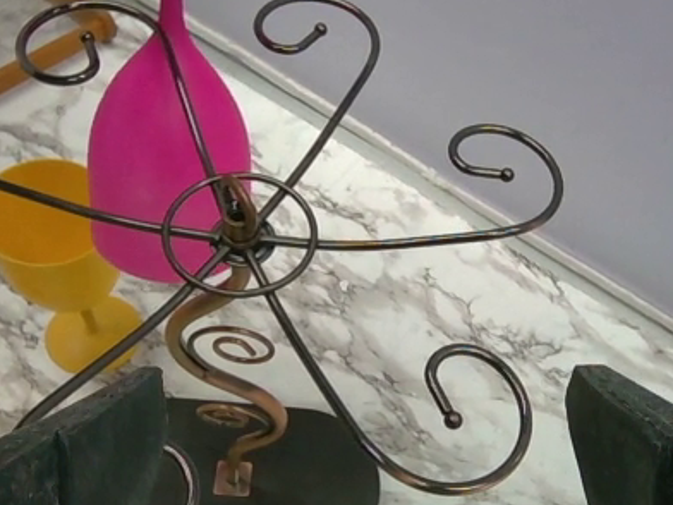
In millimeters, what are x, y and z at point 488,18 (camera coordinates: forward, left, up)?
(579, -131, 200)

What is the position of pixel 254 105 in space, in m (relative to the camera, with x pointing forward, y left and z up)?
(0.748, 0.086, 0.157)

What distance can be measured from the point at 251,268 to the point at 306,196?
43.6 cm

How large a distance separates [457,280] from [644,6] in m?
0.284

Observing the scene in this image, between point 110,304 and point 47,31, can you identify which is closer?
point 110,304

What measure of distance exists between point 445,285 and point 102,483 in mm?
544

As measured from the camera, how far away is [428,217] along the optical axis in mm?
688

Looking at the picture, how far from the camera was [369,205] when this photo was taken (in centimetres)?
68.7

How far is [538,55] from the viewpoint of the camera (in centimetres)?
57.2

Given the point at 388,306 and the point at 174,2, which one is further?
the point at 388,306

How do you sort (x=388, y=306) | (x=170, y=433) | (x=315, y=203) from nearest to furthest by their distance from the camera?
(x=170, y=433), (x=388, y=306), (x=315, y=203)

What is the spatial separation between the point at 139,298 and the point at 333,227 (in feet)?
0.625

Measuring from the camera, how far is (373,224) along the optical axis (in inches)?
26.50

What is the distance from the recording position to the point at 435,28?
619 mm

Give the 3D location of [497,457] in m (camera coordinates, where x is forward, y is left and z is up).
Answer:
(0.546, -0.134, -0.171)

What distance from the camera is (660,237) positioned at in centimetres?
61.0

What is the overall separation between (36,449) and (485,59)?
57.5cm

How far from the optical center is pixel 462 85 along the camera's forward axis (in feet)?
2.099

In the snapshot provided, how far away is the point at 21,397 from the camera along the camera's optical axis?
536 millimetres

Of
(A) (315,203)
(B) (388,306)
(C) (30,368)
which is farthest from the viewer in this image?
(A) (315,203)

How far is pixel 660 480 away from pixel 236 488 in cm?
44.0

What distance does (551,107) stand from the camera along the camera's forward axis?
0.595 m

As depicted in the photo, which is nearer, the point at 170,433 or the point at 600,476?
the point at 600,476
